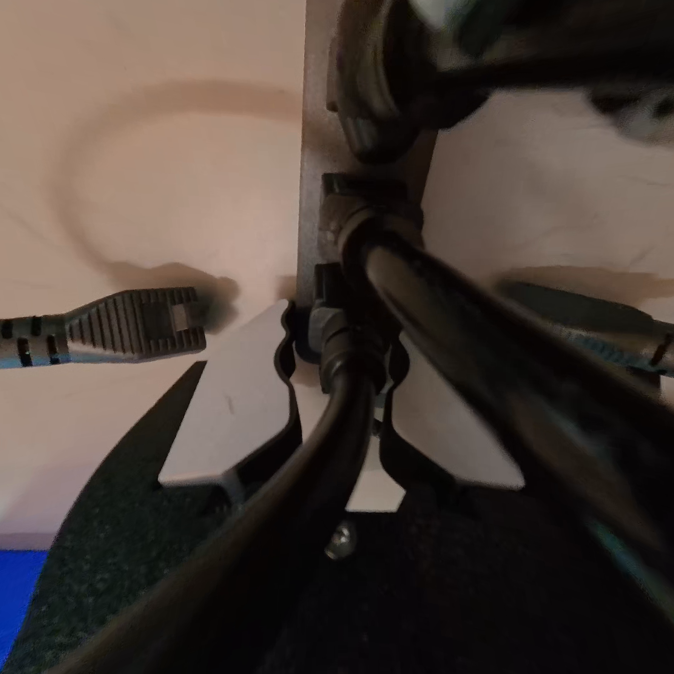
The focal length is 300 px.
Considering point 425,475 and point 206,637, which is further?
point 425,475

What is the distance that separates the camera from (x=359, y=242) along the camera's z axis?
0.08 metres

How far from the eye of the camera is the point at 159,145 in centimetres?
11.7

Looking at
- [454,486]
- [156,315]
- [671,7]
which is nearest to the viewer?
[671,7]

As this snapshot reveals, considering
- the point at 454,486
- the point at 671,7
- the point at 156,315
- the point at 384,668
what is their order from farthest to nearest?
the point at 156,315
the point at 454,486
the point at 384,668
the point at 671,7

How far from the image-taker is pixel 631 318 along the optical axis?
0.10 metres

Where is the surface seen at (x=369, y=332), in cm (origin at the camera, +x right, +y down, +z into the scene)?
(1.0, -0.2, 9.4)

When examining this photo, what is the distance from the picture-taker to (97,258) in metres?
0.14

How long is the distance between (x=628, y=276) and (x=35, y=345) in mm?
234

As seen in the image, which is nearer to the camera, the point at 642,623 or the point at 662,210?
the point at 642,623

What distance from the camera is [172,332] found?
0.12m

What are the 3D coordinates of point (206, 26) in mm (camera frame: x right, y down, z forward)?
(-44, -105, 100)

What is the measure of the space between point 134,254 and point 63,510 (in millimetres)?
205

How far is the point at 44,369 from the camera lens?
0.17 m

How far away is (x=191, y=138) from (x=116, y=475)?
117 mm

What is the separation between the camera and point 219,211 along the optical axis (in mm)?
127

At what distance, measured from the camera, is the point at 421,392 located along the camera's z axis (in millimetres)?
81

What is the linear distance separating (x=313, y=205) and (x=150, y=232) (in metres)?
0.08

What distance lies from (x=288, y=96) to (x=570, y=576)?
0.489 ft

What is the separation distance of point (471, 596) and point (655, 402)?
0.117 feet

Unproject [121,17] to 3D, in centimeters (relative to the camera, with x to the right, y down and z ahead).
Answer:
(-7.2, -10.7, 10.0)

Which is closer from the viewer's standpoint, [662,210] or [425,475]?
[425,475]

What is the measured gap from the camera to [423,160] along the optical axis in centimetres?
10.5
